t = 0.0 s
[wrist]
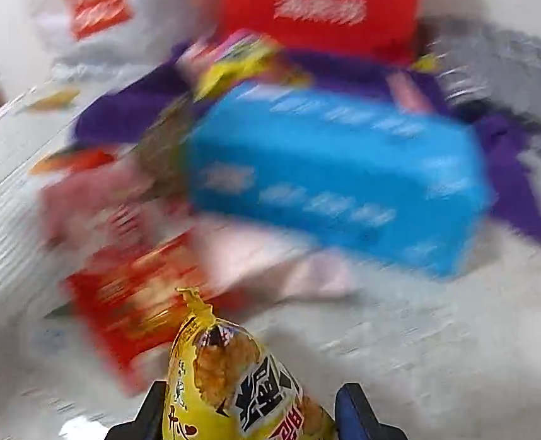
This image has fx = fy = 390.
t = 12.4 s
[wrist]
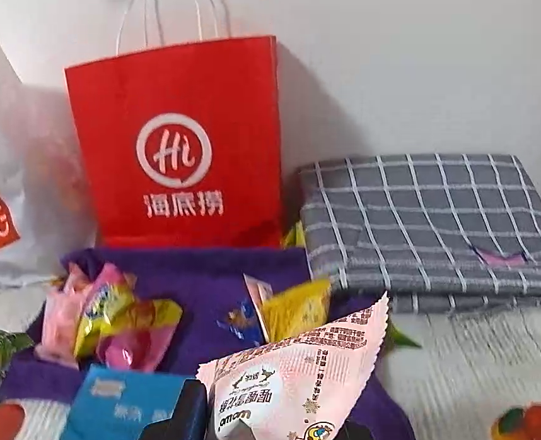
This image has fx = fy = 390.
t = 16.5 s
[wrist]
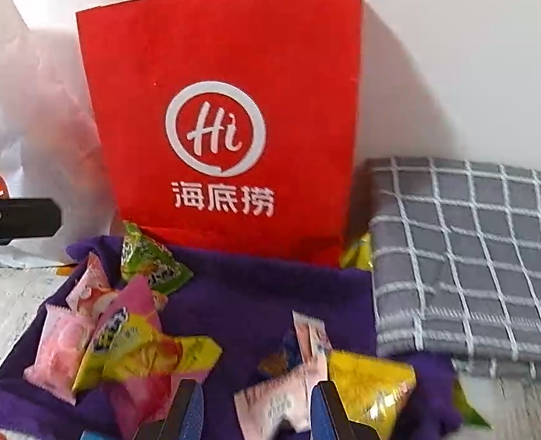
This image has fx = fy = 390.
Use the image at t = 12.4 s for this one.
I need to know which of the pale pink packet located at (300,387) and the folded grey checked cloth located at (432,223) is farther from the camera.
the folded grey checked cloth
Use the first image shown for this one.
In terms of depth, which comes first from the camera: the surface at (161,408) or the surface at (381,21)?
the surface at (161,408)
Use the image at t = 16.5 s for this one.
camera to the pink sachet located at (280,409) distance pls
22.7 cm
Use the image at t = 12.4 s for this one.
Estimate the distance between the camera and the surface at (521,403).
26.5 cm
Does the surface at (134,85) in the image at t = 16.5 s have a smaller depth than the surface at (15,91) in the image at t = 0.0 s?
yes
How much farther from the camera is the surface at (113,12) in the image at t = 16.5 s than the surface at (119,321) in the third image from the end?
12.5 cm
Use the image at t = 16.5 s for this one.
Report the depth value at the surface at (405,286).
29.3 cm
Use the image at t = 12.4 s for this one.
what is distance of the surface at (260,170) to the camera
42.3 cm
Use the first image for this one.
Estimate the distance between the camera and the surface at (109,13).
41.0 cm
